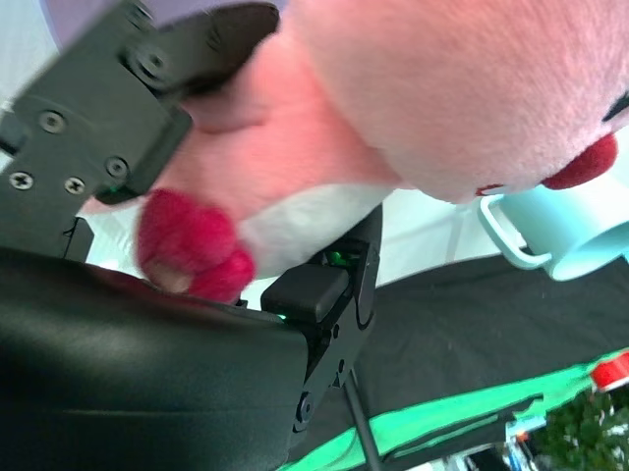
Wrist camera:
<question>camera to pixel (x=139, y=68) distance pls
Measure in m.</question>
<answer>About 0.069m from the camera.</answer>
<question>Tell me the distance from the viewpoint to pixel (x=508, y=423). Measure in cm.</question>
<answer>Close to 103.6cm.</answer>
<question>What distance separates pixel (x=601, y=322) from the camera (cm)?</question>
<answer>Its depth is about 70.3cm.</answer>
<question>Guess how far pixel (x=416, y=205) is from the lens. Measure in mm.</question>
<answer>The depth is 318mm.</answer>
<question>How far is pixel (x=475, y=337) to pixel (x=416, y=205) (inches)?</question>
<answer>I get 19.1in.</answer>
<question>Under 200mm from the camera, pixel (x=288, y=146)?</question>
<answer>yep</answer>
